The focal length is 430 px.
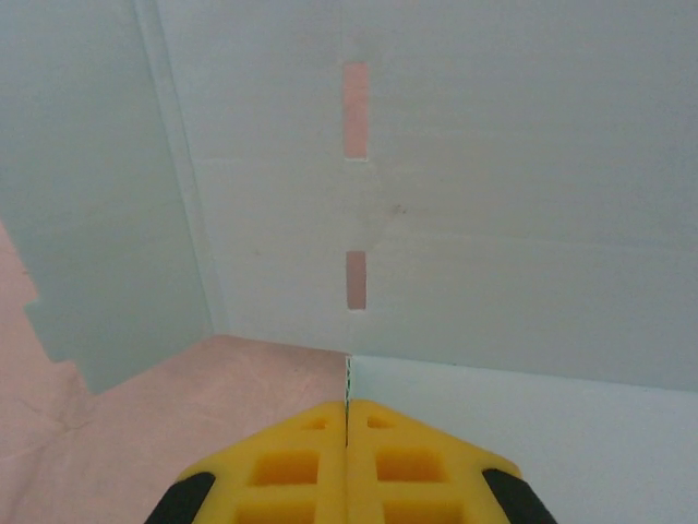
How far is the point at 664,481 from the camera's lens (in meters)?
0.114

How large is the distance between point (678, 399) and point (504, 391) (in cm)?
4.9

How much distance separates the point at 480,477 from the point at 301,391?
0.323 feet

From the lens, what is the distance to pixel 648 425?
120 mm

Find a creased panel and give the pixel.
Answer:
(491, 218)

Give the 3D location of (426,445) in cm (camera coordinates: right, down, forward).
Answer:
(1.4, 3.0, 7.0)

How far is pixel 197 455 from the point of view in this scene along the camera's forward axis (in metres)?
0.143

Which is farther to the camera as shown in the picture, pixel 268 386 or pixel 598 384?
pixel 268 386

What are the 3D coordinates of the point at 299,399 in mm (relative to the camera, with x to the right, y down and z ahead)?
(-15, 48, 151)

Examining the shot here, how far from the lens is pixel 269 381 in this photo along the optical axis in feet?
0.503

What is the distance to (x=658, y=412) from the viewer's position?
122mm

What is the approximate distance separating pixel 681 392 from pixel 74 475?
19.2cm

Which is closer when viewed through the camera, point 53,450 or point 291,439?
point 291,439

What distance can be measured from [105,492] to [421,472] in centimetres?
12.1

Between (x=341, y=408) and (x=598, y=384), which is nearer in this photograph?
(x=341, y=408)

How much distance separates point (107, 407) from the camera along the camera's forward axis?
151 mm

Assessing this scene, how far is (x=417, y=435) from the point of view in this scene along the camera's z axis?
74 mm

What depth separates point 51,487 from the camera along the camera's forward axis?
0.140 m
